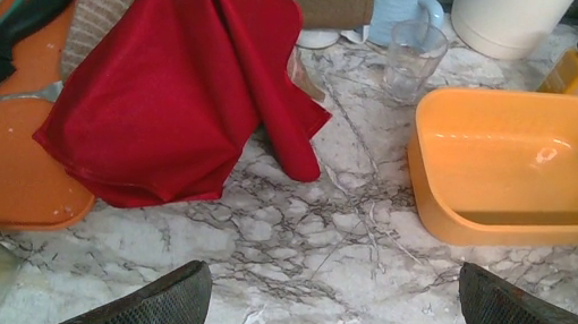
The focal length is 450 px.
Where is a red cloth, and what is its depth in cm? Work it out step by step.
Pixel: (152, 120)
Edges: (127, 207), (295, 5)
Size in the image = sqrt((295 - 127)^2 + (207 - 5)^2) = 263 px
Actual size: about 25.0 cm
Distance = focal length * actual size / size in the image = 450 * 25.0 / 263 = 42.8 cm
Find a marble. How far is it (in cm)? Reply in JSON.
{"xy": [336, 289], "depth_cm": 40.2}
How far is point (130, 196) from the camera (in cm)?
39.0
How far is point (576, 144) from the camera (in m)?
0.52
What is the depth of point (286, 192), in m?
0.44
